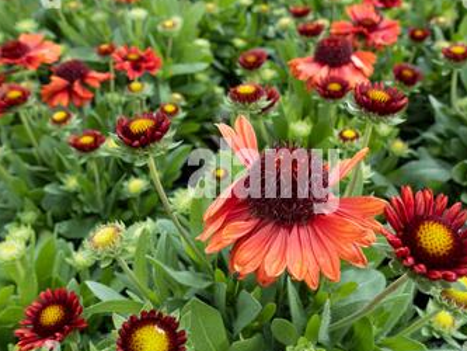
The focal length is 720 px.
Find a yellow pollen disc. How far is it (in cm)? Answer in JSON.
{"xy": [149, 344], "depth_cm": 28.5}
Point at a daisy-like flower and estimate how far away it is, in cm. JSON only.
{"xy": [288, 214], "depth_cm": 29.9}
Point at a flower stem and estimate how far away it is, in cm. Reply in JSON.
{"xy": [173, 215], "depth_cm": 32.3}
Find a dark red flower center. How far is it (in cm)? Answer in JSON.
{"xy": [286, 186], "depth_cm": 29.6}
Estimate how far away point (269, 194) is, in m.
0.298
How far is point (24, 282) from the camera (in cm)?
38.2
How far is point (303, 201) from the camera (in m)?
0.298
